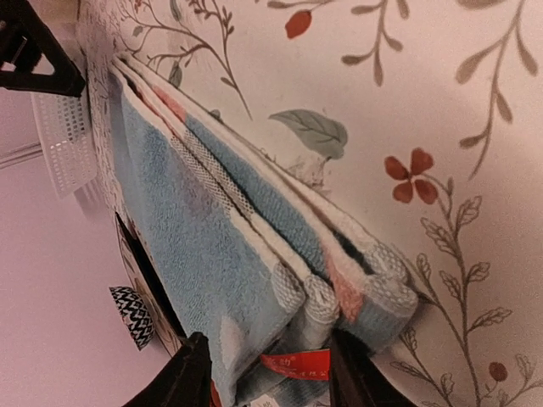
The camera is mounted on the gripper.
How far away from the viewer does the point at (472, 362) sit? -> approximately 6.0 cm
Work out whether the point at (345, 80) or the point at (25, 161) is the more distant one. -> the point at (25, 161)
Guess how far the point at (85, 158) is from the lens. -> approximately 50.6 cm
